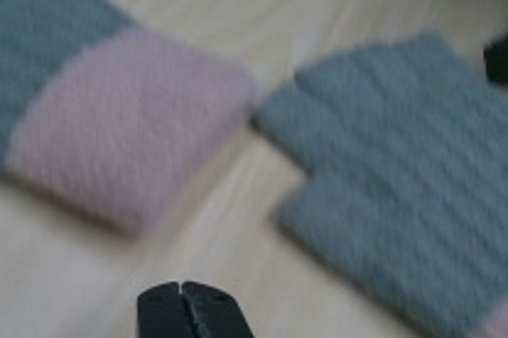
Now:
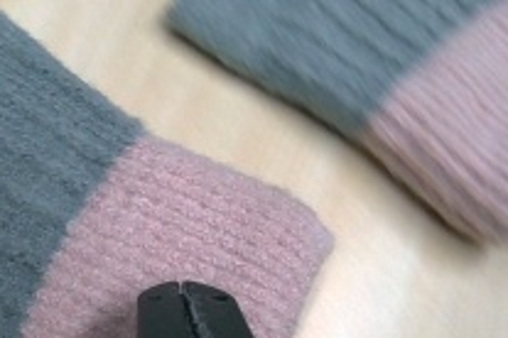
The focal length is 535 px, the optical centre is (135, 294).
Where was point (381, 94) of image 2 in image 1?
[480, 314]
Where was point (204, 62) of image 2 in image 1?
[310, 265]
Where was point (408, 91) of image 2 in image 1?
out of view
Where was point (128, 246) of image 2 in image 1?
out of view
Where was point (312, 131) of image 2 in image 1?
out of view
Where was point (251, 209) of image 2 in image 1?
out of view
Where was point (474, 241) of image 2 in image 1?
out of view
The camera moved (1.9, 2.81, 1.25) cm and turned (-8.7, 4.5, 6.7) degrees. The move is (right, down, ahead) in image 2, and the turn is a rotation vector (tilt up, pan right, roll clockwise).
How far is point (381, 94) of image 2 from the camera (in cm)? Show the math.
Same point in image 1: (480, 314)
Lens distortion: small
Without the rotation = (480, 314) rotated by (8.7, -4.5, -6.7) degrees = (422, 197)
Parallax in y = 197 - 94 = 103 px
Pixels from centre = 197 - 294 = -97 px
Depth = (focal length * move down - pixels from centre * move ahead) / parallax = (535 * 2.81 - (-97) * 1.25) / 103 = (1503.35 - (-121.25)) / 103 = 1624.6 / 103 = 15.8 cm
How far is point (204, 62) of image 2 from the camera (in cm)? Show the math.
Same point in image 1: (310, 265)
Lens distortion: small
Without the rotation = (310, 265) rotated by (8.7, -4.5, -6.7) degrees = (259, 166)
Parallax in y = 166 - 62 = 104 px
Pixels from centre = 166 - 294 = -128 px
Depth = (focal length * move down - pixels from centre * move ahead) / parallax = (535 * 2.81 - (-128) * 1.25) / 104 = (1503.35 - (-160)) / 104 = 1663.35 / 104 = 16.0 cm
